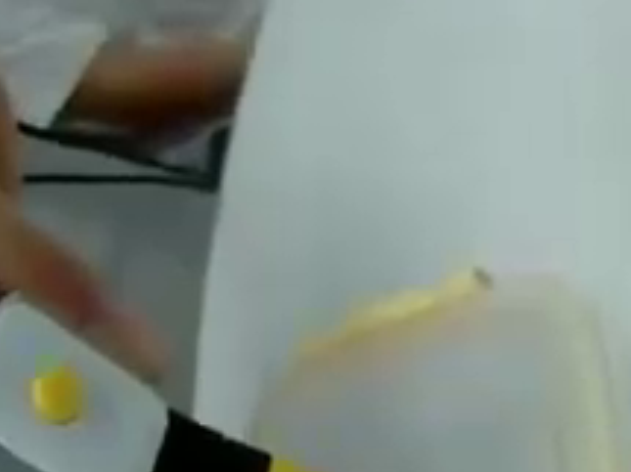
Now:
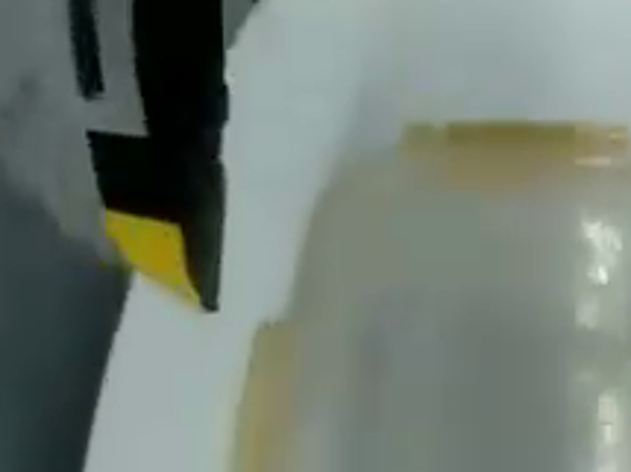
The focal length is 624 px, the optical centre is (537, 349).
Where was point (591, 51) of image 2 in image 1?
[504, 134]
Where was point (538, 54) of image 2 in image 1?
[457, 160]
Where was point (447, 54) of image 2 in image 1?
[379, 194]
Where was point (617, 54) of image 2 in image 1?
[530, 126]
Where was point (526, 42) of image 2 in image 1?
[444, 151]
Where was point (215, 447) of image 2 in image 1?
out of view
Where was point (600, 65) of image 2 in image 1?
[516, 147]
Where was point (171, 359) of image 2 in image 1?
out of view
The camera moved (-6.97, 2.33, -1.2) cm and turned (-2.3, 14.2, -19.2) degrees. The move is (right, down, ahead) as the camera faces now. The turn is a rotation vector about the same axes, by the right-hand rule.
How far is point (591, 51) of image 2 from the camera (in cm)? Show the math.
Match in image 1: (504, 134)
Lens distortion: too large to triangulate
Depth ~ 26.8 cm
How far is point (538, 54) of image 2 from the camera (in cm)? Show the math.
Match in image 1: (457, 160)
Lens distortion: too large to triangulate
Depth ~ 26.9 cm
